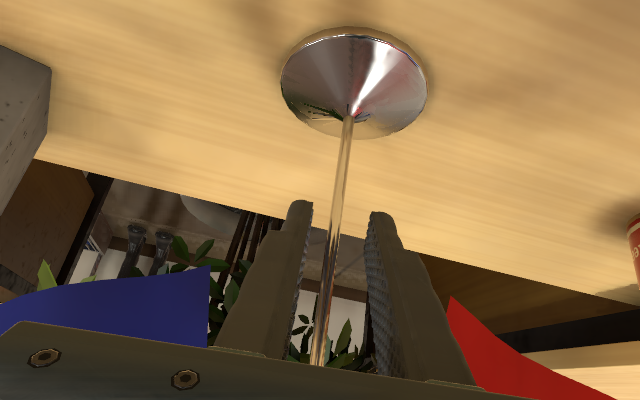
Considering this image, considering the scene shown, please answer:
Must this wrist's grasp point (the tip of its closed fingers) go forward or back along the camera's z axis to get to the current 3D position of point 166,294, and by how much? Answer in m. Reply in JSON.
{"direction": "back", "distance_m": 0.021}

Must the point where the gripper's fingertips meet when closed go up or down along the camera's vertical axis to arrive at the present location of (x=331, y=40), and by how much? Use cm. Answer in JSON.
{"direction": "up", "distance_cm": 9.7}

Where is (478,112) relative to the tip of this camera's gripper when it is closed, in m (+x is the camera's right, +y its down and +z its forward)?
(0.089, -0.069, 0.042)

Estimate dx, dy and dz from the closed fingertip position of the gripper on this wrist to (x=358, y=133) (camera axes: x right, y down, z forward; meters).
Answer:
(0.016, -0.058, 0.059)

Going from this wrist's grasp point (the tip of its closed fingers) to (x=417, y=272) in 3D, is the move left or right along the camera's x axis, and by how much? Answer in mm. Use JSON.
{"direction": "right", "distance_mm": 25}

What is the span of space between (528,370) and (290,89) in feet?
0.64

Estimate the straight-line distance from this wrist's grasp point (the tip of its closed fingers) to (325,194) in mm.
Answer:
167

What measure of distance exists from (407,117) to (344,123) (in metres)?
0.04

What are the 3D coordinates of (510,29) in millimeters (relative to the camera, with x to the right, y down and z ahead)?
(93, -83, 196)

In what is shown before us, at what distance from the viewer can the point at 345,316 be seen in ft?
9.72

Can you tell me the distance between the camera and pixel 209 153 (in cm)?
33.8

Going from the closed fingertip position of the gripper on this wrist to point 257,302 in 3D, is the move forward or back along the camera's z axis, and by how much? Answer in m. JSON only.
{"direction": "back", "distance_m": 0.096}

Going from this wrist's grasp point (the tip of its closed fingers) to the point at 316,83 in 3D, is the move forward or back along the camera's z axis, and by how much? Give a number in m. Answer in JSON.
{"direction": "forward", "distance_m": 0.021}

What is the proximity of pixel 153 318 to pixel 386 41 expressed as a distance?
6.87 inches

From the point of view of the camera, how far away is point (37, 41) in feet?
0.82

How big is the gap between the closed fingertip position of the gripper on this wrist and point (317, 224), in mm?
229

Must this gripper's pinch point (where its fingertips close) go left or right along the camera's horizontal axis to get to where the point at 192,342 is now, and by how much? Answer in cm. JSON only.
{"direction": "left", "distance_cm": 6.7}

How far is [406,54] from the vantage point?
21.0 cm

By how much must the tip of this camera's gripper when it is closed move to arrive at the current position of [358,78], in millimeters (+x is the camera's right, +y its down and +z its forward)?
(11, -81, 12)

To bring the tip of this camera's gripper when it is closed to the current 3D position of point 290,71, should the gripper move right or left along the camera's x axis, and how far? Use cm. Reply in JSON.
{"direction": "left", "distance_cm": 2.7}
